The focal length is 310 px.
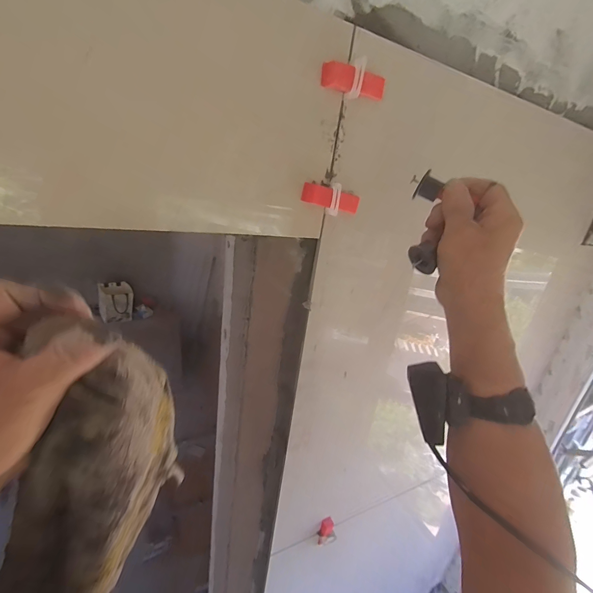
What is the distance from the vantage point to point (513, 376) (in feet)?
0.874

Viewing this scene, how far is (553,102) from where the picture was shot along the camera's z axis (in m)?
0.492

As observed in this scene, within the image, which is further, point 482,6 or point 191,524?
point 191,524

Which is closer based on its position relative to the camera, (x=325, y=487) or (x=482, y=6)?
(x=482, y=6)

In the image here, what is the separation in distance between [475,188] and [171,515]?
2.347 meters

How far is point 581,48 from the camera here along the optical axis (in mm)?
477

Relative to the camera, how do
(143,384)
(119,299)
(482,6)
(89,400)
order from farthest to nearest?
(119,299)
(482,6)
(143,384)
(89,400)

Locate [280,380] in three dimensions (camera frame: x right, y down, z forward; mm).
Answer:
(-24, 127, 475)

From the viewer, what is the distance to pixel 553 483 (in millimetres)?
258

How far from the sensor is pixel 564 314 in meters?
0.803

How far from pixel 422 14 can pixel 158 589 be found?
250.9 centimetres

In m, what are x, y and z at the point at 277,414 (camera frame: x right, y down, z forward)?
(-0.029, 0.185, 0.489)

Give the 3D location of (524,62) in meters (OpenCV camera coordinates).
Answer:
(0.316, -0.325, 0.434)

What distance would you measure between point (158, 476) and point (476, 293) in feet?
1.042

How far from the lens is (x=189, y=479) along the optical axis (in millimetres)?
2010

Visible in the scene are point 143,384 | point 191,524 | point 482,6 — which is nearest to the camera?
point 143,384

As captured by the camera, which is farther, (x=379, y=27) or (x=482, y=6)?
(x=482, y=6)

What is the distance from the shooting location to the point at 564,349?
0.809 meters

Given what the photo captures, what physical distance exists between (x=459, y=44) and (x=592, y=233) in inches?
20.68

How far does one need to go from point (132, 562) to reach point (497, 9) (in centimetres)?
254.9

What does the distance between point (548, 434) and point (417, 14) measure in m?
1.038

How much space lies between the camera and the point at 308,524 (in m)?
0.607

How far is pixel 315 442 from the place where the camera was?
0.519 metres
